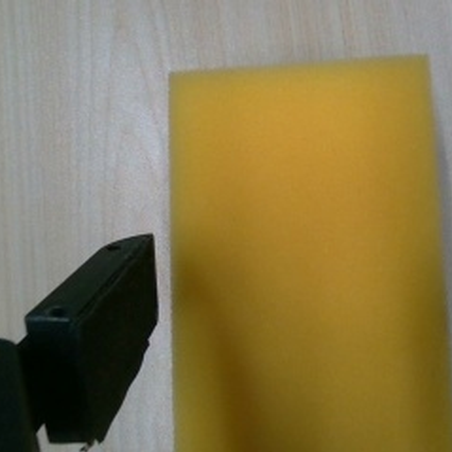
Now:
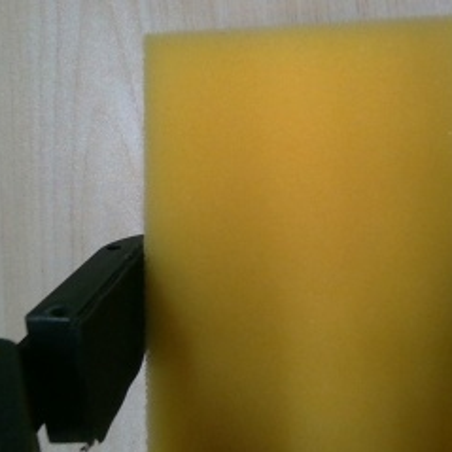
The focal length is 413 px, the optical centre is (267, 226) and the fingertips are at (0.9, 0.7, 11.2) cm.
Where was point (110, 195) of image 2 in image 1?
[136, 203]
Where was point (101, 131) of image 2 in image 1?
[128, 148]
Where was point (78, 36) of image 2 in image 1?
[109, 68]
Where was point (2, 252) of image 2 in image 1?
[45, 252]
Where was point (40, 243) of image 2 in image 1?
[77, 243]
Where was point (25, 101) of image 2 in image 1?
[64, 124]
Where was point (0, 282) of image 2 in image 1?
[44, 278]
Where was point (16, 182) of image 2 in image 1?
[56, 191]
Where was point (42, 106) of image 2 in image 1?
[79, 128]
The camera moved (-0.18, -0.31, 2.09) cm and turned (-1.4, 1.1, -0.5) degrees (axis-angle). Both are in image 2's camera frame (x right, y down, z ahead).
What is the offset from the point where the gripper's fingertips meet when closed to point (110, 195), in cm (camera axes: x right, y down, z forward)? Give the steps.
Match in image 1: (136, 203)
Lens distortion: small
Corrected for the turn = (136, 203) rotated by (1.4, -1.1, 0.5) degrees = (127, 191)
Disparity in x = 127 - 110 = 17 px
Pixels from centre = 127 - 267 = -140 px
Depth = (focal length · move right - pixels from centre · move ahead) / disparity = (413 · (-0.18) - (-140) · 2.09) / 17 = (-74.34 - (-292.6)) / 17 = 218.26 / 17 = 12.8 cm
Right of the camera = (x - centre x) · depth / focal length = (110 - 267) · 12.8 / 413 = -4.9 cm
Down from the camera = (y - centre y) · depth / focal length = (195 - 226) · 12.8 / 413 = -1.0 cm
Offset = (right, down, depth) - fingertips = (-4.9, -1.0, 12.8) - (0.9, 0.7, 11.2) = (-5.8, -1.7, 1.6) cm
Between the fingers? no
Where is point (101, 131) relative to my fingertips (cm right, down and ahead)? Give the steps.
Match in image 1: (128, 148)
Lens distortion: small
Corrected for the turn = (128, 148) rotated by (1.4, -1.1, 0.5) degrees = (119, 136)
Disparity in x = 119 - 101 = 18 px
Pixels from centre = 119 - 267 = -148 px
Depth = (focal length · move right - pixels from centre · move ahead) / disparity = (413 · (-0.18) - (-148) · 2.09) / 18 = (-74.34 - (-309.32)) / 18 = 234.98 / 18 = 13.1 cm
Right of the camera = (x - centre x) · depth / focal length = (101 - 267) · 13.1 / 413 = -5.3 cm
Down from the camera = (y - centre y) · depth / focal length = (131 - 226) · 13.1 / 413 = -3.0 cm
Offset = (right, down, depth) - fingertips = (-5.3, -3.0, 13.1) - (0.9, 0.7, 11.2) = (-6.2, -3.7, 1.9) cm
Between the fingers? no
